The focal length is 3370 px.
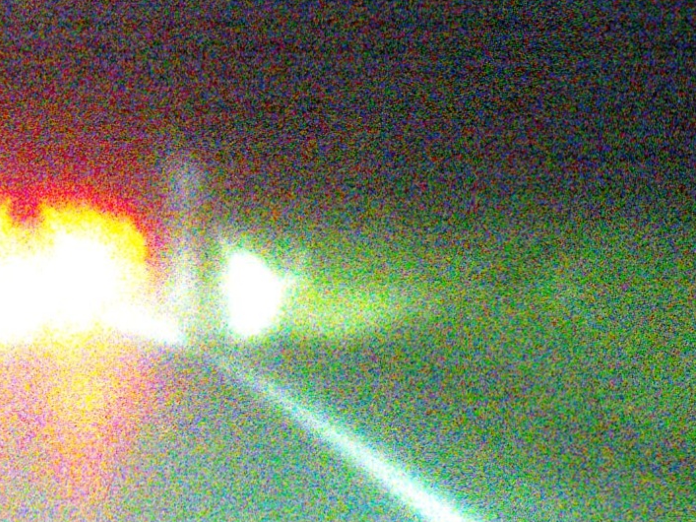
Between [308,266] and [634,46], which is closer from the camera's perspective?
[308,266]

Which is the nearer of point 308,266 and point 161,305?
point 161,305

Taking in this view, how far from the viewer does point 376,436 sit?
2269 cm

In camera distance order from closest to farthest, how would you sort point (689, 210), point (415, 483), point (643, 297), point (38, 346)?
point (415, 483)
point (38, 346)
point (643, 297)
point (689, 210)

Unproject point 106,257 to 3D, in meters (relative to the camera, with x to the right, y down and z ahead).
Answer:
(-2.34, -0.04, 32.75)

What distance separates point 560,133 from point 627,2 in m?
2.15

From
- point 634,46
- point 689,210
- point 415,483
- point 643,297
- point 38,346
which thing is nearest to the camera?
point 415,483

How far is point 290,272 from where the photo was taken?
144 ft

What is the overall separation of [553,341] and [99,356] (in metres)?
8.40

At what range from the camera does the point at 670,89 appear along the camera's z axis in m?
46.6

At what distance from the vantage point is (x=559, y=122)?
48.6 m

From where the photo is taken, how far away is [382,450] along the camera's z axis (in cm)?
2173

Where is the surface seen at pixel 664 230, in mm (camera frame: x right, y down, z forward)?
(3900, -364, 41978)

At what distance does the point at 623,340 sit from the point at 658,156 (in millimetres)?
10595

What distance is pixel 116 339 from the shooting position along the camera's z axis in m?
32.6

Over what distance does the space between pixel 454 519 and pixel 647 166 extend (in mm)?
29385

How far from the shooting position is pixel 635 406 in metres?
30.6

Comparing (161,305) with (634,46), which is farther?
(634,46)

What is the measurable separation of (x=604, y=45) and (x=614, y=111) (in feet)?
3.47

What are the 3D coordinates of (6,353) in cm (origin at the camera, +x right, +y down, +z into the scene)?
(-330, 88, 3247)

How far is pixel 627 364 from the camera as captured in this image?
34671 millimetres

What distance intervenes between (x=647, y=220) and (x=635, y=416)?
43.8ft

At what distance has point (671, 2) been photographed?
47.2 m
